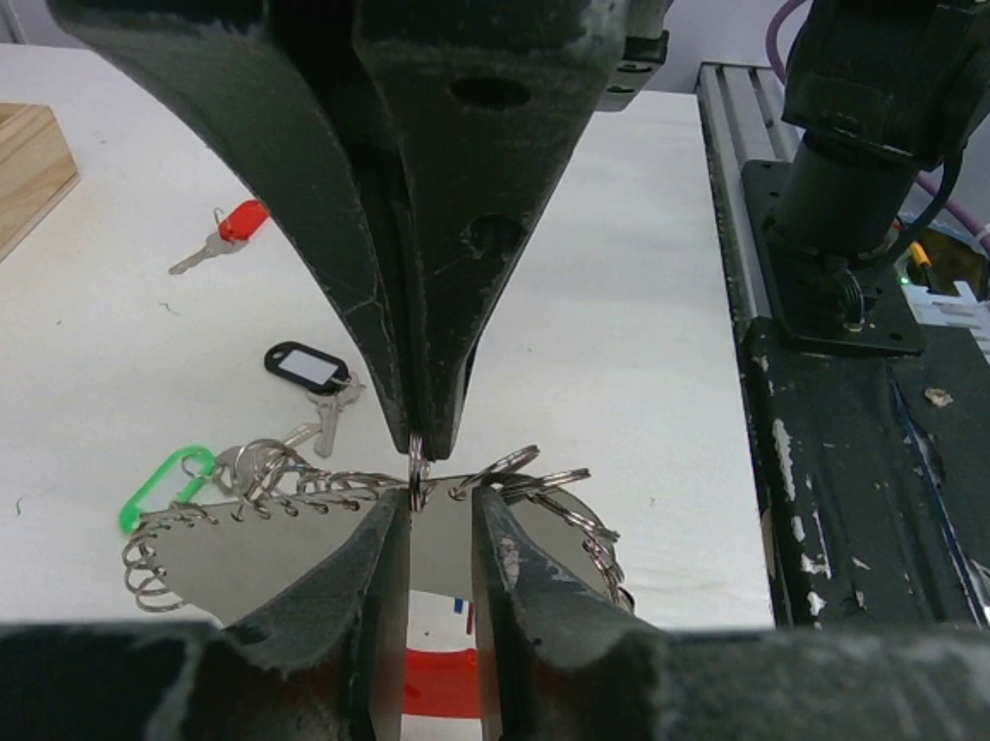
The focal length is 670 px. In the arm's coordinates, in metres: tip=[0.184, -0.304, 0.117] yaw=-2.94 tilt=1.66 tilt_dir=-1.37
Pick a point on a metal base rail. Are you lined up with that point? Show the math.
Metal base rail: pixel (853, 446)
Where the gripper would land if lowered vertically: (440, 496)
Gap right in the picture ≈ 0.183 m
Gap up in the picture ≈ 0.105 m
Picture right, in the arm's axes = (cos(yaw), sin(yaw)) = (cos(-2.94), sin(-2.94)) = (-0.980, -0.200)
Picture up, in the arm's axes = (-sin(yaw), cos(yaw)) = (0.200, -0.980)
Move = gap right × picture right + gap up × picture up = 0.183 × (-0.980, -0.200) + 0.105 × (0.200, -0.980) = (-0.158, -0.139) m
Target = tip + move = (0.184, -0.304) + (-0.158, -0.139) = (0.026, -0.443) m
Distance to move = √((-0.158)² + (-0.139)²) = 0.210 m
Lined up (within 0.02 m)? 0.210 ≥ 0.02, so no
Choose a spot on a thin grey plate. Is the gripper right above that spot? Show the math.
Thin grey plate: pixel (261, 553)
Where the gripper would land if lowered vertically: (440, 496)
Gap right in the picture ≈ -0.049 m
Gap up in the picture ≈ 0.007 m (measured in the arm's xy plane; from this camera angle, the point appears below the landing spot)
Picture right, in the arm's axes = (cos(yaw), sin(yaw)) = (cos(-2.94), sin(-2.94)) = (-0.980, -0.200)
Picture up, in the arm's axes = (-sin(yaw), cos(yaw)) = (0.200, -0.980)
Move = gap right × picture right + gap up × picture up = -0.049 × (-0.980, -0.200) + 0.007 × (0.200, -0.980) = (0.049, 0.003) m
Target = tip + move = (0.184, -0.304) + (0.049, 0.003) = (0.233, -0.301) m
Distance to move = √(0.049² + 0.003²) = 0.049 m
Lined up (within 0.02 m)? 0.049 ≥ 0.02, so no
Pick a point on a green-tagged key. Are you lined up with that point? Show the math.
Green-tagged key: pixel (167, 486)
Where the gripper would land if lowered vertically: (440, 496)
Gap right in the picture ≈ -0.119 m
Gap up in the picture ≈ 0.087 m
Picture right, in the arm's axes = (cos(yaw), sin(yaw)) = (cos(-2.94), sin(-2.94)) = (-0.980, -0.200)
Picture up, in the arm's axes = (-sin(yaw), cos(yaw)) = (0.200, -0.980)
Move = gap right × picture right + gap up × picture up = -0.119 × (-0.980, -0.200) + 0.087 × (0.200, -0.980) = (0.134, -0.061) m
Target = tip + move = (0.184, -0.304) + (0.134, -0.061) = (0.318, -0.365) m
Distance to move = √(0.134² + (-0.061)²) = 0.147 m
Lined up (within 0.02 m)? 0.147 ≥ 0.02, so no
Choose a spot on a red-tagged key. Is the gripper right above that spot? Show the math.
Red-tagged key: pixel (235, 223)
Where the gripper would land if lowered vertically: (440, 496)
Gap right in the picture ≈ -0.132 m
Gap up in the picture ≈ 0.291 m
Picture right, in the arm's axes = (cos(yaw), sin(yaw)) = (cos(-2.94), sin(-2.94)) = (-0.980, -0.200)
Picture up, in the arm's axes = (-sin(yaw), cos(yaw)) = (0.200, -0.980)
Move = gap right × picture right + gap up × picture up = -0.132 × (-0.980, -0.200) + 0.291 × (0.200, -0.980) = (0.188, -0.259) m
Target = tip + move = (0.184, -0.304) + (0.188, -0.259) = (0.372, -0.563) m
Distance to move = √(0.188² + (-0.259)²) = 0.320 m
Lined up (within 0.02 m)? 0.320 ≥ 0.02, so no
